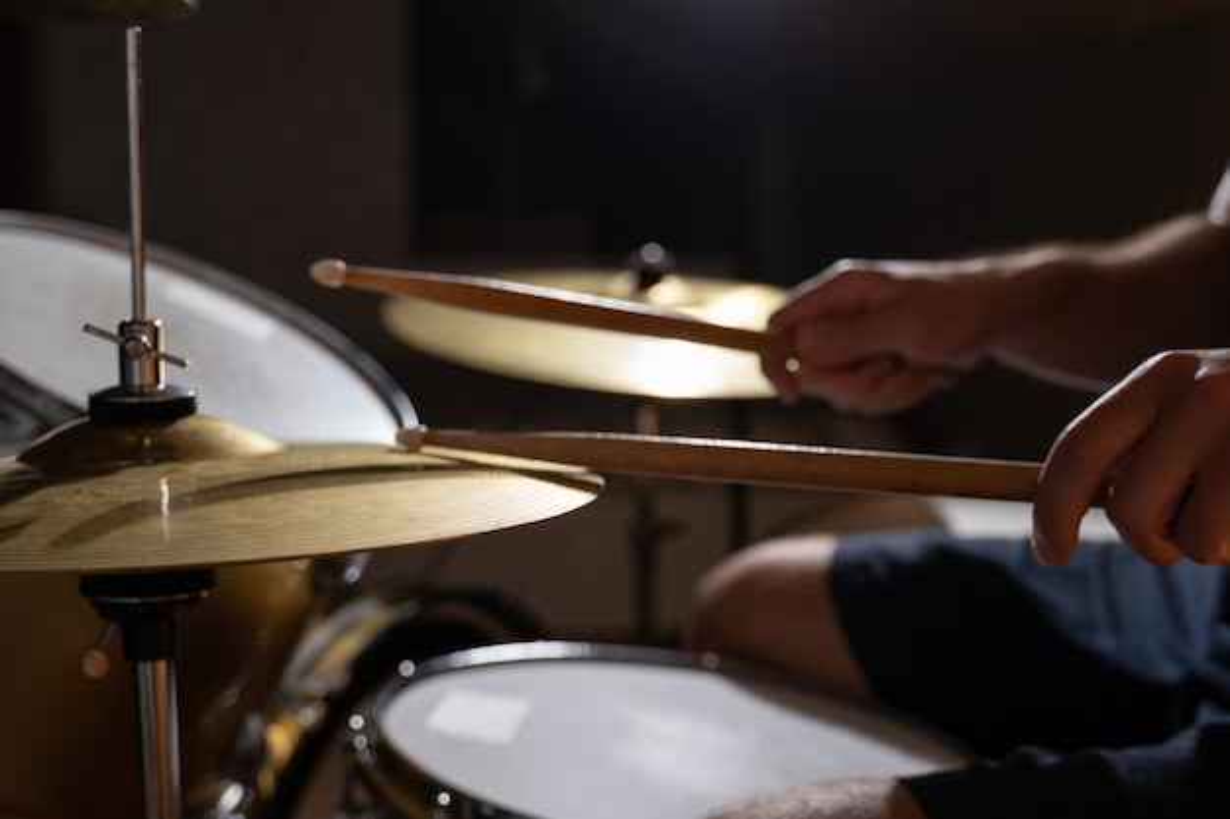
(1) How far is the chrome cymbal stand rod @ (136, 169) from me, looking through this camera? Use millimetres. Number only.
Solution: 1052
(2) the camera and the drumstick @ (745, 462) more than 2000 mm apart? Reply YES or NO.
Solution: NO
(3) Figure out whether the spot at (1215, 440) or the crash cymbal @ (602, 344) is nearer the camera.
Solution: spot at (1215, 440)
